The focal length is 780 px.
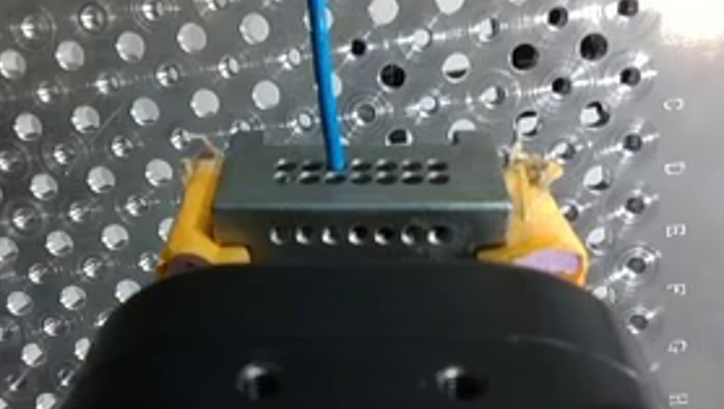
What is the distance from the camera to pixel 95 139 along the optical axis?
25.6 centimetres

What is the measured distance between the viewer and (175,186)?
0.259 m

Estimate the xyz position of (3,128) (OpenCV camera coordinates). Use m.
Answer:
(-0.119, -0.025, 0.257)

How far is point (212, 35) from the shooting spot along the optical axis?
246mm

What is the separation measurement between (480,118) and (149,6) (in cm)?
10.9

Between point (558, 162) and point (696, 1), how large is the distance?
6.0 cm

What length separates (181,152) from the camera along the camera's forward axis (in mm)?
256

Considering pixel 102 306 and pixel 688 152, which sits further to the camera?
pixel 102 306

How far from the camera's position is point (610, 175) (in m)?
0.250

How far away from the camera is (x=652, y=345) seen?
26.4cm

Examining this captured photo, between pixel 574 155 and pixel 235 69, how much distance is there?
11.0cm

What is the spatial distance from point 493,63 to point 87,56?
0.128m

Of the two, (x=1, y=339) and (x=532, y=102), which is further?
(x=1, y=339)

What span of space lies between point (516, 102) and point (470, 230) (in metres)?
0.119

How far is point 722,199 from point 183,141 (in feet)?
0.567

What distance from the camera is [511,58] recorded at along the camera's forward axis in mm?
244

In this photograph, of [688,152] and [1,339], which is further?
[1,339]

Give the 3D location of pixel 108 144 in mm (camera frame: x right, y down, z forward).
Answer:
(-84, -20, 257)

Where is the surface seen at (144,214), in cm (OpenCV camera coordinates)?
(-7.4, 0.4, 26.2)

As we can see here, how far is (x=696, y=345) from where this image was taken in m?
0.263

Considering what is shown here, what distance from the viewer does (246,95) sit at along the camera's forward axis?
0.250 meters
